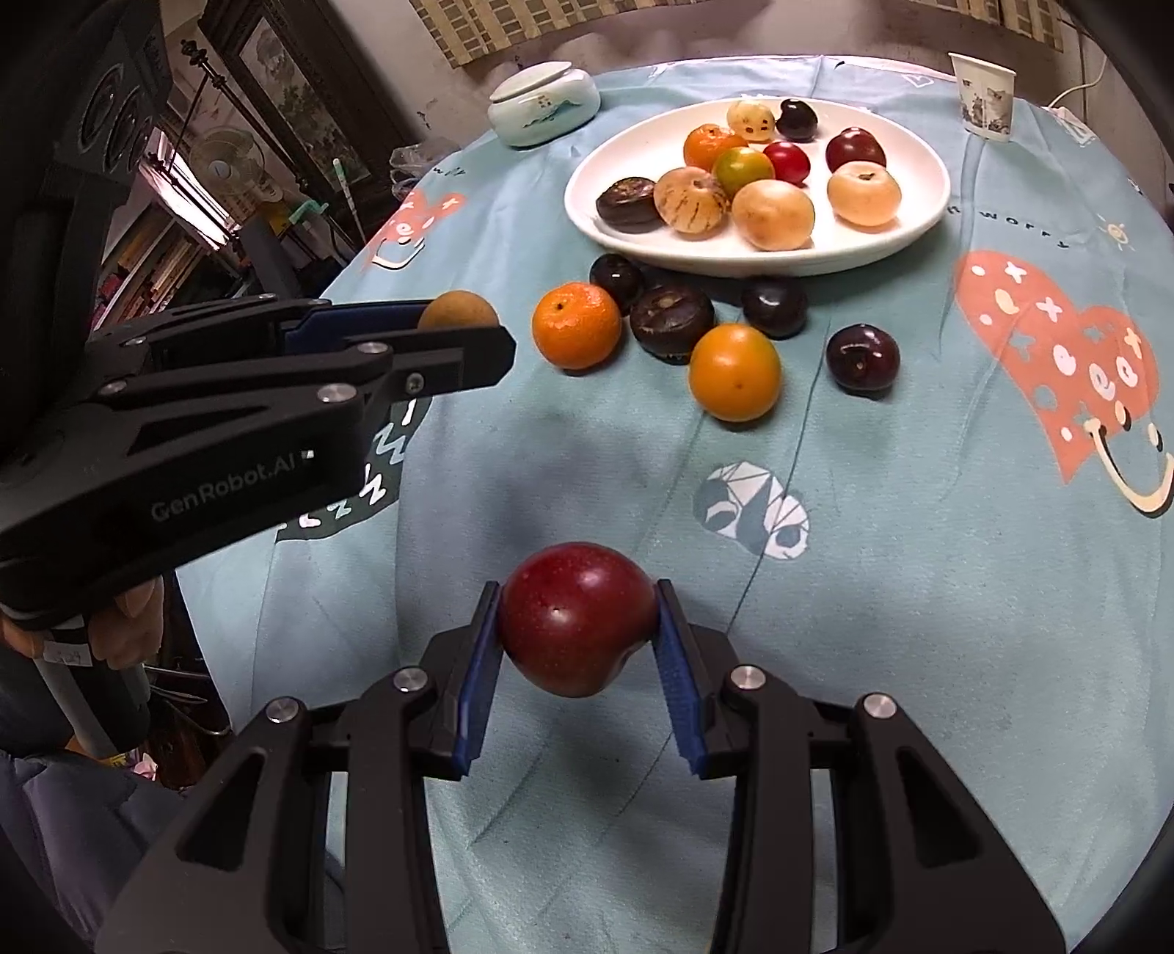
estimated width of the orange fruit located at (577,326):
0.044 meters
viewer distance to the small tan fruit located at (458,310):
0.124 meters
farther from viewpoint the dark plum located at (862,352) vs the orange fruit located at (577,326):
the orange fruit
